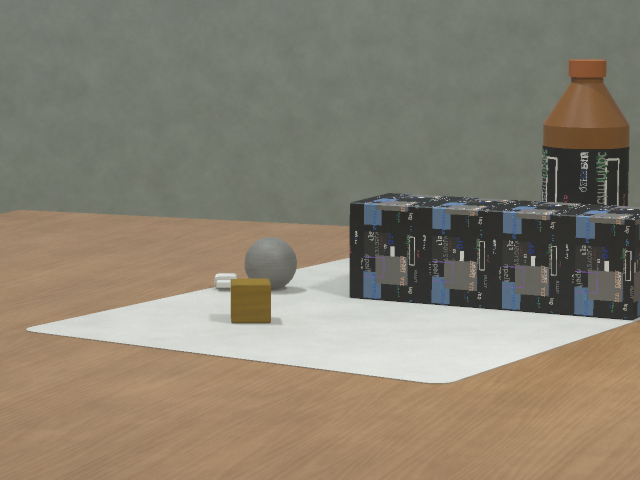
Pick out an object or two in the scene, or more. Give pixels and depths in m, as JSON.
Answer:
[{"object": "box", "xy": [497, 254], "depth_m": 1.502}, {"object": "ball", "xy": [271, 261], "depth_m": 1.573}]

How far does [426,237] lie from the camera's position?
1524 mm

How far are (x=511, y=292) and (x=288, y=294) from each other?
17.6cm

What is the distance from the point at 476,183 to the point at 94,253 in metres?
3.279

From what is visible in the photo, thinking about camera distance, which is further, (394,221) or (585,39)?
(585,39)

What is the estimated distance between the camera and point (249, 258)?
62.24 inches

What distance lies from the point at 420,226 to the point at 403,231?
0.014m

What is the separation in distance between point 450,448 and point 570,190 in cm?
61.3

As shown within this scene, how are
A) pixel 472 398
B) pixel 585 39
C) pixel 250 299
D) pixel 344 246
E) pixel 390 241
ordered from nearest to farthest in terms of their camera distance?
pixel 472 398 < pixel 250 299 < pixel 390 241 < pixel 344 246 < pixel 585 39

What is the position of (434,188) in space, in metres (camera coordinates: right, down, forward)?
(0.273, -0.123, 5.025)

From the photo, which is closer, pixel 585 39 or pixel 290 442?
pixel 290 442

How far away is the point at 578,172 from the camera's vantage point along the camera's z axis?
5.447ft

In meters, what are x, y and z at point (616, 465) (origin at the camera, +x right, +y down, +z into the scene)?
(0.148, 0.112, 1.049)

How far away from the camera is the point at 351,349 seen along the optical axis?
4.439 feet

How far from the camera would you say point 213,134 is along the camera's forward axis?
5027 mm

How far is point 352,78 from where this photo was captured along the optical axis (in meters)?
4.998

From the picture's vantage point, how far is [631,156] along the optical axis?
16.399 ft

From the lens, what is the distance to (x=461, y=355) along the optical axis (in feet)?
4.376
